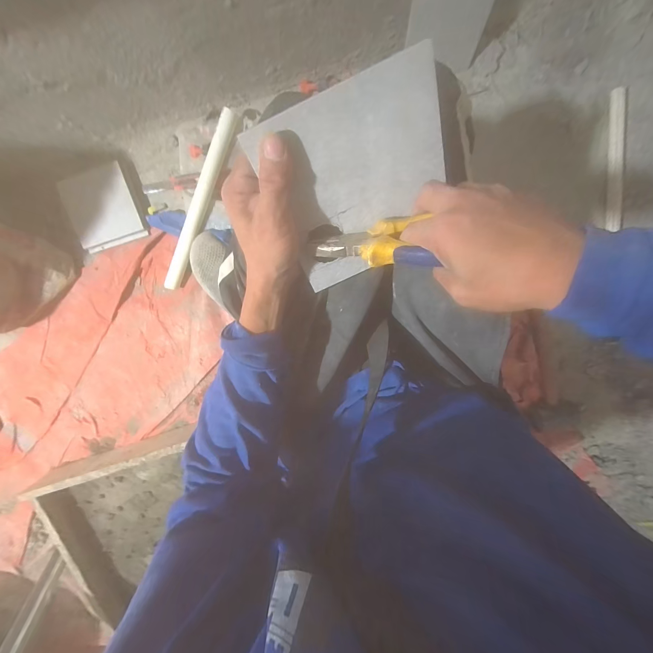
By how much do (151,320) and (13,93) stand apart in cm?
43.4

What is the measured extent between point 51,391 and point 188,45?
0.823 metres

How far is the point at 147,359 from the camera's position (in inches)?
28.86

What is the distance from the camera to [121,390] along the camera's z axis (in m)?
0.752

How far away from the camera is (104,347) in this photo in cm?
73.4

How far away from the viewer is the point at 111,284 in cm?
67.9

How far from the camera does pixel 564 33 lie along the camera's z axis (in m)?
0.604

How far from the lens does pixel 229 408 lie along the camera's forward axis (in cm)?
28.0

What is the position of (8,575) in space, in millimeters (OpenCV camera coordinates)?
(-868, 680, 805)

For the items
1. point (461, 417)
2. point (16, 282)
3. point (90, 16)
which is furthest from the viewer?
point (16, 282)

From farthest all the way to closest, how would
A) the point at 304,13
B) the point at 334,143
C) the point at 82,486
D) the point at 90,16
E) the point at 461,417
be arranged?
the point at 82,486
the point at 304,13
the point at 90,16
the point at 461,417
the point at 334,143

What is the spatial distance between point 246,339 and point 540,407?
0.744m

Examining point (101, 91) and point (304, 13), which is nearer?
point (304, 13)

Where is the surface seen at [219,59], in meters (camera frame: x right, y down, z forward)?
(-0.181, -0.451, 0.497)

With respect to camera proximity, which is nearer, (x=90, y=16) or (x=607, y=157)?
(x=90, y=16)

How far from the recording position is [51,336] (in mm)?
716

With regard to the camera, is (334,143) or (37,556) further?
(37,556)

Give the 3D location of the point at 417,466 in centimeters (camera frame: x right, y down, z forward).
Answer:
(8.3, 12.8, 26.9)

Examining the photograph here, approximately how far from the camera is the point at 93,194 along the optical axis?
635 millimetres

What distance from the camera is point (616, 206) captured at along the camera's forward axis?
0.649 meters

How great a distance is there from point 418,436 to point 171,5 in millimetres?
622

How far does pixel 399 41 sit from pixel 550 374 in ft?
2.536

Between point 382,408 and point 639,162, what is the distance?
851 mm
